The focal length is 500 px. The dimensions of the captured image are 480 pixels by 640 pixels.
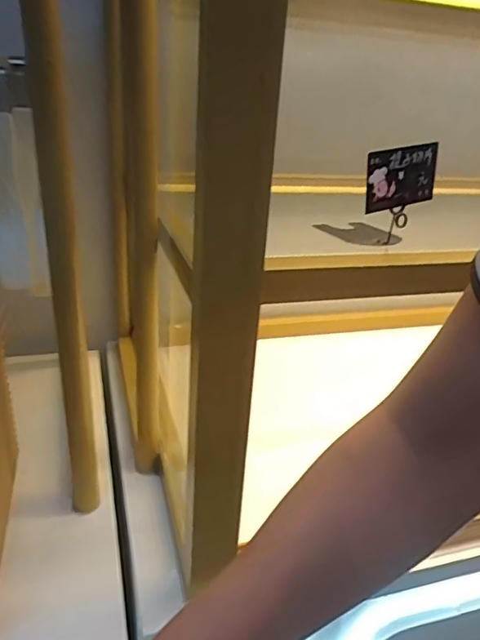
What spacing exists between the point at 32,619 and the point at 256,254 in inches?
14.33

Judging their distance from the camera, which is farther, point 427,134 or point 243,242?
point 427,134

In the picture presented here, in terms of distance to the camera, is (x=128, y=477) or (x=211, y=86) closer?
(x=211, y=86)

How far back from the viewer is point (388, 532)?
28.1 cm

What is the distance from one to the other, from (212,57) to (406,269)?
252 millimetres

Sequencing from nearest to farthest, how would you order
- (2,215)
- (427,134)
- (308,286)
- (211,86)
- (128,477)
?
1. (211,86)
2. (308,286)
3. (2,215)
4. (128,477)
5. (427,134)

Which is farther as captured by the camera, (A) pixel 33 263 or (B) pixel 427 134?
(B) pixel 427 134

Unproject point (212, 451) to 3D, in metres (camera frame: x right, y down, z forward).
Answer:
(-0.023, 0.111, 0.425)

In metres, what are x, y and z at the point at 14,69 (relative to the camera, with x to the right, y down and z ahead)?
(-0.228, -0.252, 0.507)

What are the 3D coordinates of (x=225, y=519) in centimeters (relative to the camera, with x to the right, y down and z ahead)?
(-1.3, 17.5, 44.1)

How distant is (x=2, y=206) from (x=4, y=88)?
129mm

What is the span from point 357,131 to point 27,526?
0.979 metres

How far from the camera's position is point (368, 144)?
1151 millimetres

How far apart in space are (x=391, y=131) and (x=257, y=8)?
39.86 inches

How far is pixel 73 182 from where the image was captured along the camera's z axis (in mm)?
671

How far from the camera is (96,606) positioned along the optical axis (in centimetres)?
45.2

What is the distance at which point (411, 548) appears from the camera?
279 millimetres

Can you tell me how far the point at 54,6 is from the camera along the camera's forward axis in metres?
0.412

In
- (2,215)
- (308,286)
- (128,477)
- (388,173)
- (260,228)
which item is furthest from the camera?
(128,477)

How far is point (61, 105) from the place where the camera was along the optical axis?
0.588m

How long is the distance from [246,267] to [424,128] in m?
1.037

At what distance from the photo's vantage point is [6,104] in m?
0.527

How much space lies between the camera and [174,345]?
89.5 centimetres
